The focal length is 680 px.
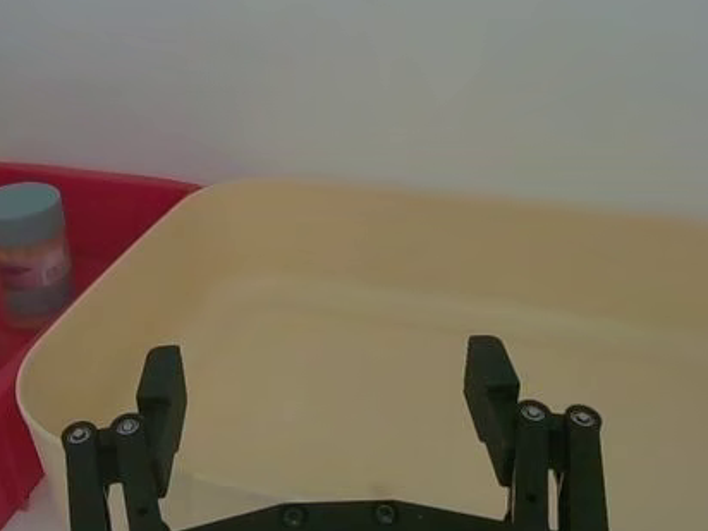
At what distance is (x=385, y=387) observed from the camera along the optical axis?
37.7cm

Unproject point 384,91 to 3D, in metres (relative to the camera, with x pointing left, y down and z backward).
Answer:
(-0.018, -0.105, -0.403)

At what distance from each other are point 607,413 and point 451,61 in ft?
0.675

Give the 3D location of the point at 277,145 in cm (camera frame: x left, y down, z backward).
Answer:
(5.1, -7.9, -43.8)

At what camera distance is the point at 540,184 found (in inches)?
16.03

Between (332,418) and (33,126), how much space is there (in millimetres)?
307

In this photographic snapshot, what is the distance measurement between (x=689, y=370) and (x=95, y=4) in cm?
41.6

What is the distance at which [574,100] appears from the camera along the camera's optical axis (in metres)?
0.380

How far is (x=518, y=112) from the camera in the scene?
0.391 metres

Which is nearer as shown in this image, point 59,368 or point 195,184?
point 59,368

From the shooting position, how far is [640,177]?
39.4 cm

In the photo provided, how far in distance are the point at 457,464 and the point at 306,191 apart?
0.188 m

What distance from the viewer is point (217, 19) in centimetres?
40.3

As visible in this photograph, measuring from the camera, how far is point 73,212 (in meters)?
0.462

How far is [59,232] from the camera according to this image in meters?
0.386

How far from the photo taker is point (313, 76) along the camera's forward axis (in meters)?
0.408

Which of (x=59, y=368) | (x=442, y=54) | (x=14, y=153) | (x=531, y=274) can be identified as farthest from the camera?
(x=14, y=153)

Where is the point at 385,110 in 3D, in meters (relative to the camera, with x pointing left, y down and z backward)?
(-0.019, -0.094, -0.409)

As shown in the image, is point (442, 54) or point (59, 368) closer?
point (59, 368)

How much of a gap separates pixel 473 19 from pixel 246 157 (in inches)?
6.73

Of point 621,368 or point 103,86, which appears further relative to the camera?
point 103,86

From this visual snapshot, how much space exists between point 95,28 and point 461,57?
0.238 metres

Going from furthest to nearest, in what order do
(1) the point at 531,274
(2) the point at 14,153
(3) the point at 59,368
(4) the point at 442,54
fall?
(2) the point at 14,153, (1) the point at 531,274, (4) the point at 442,54, (3) the point at 59,368
